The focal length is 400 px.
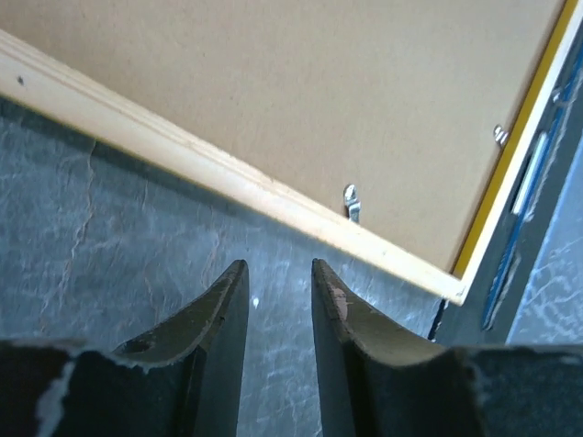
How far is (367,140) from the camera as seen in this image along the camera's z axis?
7.87 inches

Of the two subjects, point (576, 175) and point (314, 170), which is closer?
point (314, 170)

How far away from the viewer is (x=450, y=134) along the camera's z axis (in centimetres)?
23.8

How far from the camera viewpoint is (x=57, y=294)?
14.1 cm

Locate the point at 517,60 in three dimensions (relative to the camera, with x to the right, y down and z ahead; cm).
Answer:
(14.8, -10.4, 26.2)

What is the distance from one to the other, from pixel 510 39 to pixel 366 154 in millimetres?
140

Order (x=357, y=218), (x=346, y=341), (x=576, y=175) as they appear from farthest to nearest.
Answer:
(x=576, y=175)
(x=357, y=218)
(x=346, y=341)

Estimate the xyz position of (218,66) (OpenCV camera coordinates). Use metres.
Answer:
(-0.028, -0.057, 0.148)

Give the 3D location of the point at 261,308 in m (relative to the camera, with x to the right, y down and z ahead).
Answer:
(-0.015, 0.045, 0.196)

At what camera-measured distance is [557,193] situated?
1.181 feet

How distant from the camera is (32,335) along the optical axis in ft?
0.456

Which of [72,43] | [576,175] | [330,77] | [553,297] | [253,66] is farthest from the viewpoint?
[553,297]

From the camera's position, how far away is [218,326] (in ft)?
0.278

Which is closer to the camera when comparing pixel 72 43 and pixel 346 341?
pixel 346 341

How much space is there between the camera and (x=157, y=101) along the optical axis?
13.8 cm

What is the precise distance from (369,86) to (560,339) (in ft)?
1.364

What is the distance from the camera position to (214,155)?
14.5 cm

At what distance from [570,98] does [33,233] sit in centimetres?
39.1

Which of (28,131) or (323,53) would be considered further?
(323,53)

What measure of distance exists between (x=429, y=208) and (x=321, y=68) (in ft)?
0.374

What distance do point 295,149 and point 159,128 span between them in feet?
0.206

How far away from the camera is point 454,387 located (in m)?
0.033

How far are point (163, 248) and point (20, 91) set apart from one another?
0.245 ft
